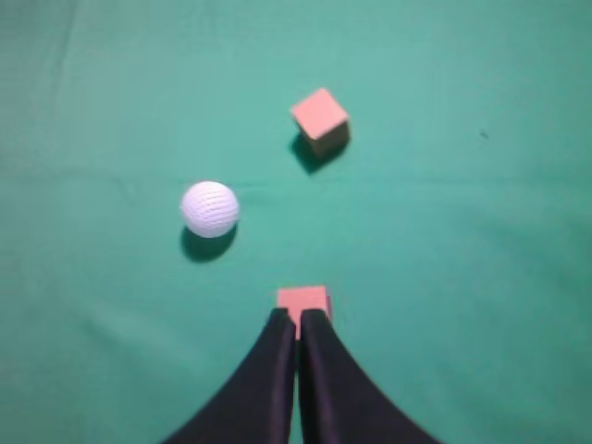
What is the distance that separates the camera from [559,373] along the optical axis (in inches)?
10.93

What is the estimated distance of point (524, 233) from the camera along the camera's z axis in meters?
0.31

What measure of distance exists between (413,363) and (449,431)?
4.2 centimetres

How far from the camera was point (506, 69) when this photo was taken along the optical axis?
35.7 centimetres

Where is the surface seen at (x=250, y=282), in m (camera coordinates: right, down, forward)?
(-0.035, 0.056, 0.329)

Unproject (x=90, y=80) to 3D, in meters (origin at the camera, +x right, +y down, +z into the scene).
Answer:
(-0.195, -0.118, 0.429)

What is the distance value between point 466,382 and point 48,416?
0.923 ft

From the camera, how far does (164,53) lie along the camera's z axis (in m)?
0.43

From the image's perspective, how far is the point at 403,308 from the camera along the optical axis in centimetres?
30.5

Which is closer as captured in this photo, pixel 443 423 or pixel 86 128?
pixel 443 423

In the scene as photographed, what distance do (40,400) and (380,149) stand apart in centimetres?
30.6

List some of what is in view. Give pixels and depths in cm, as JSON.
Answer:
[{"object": "ball", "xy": [210, 208], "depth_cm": 31.5}, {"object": "table", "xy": [481, 278], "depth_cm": 30.4}]

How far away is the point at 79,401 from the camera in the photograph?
0.32m

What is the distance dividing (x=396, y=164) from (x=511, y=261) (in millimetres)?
104

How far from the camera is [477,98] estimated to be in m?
0.35

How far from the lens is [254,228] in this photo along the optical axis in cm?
34.5

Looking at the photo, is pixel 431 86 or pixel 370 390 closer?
pixel 370 390

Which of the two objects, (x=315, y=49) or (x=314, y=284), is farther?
(x=315, y=49)
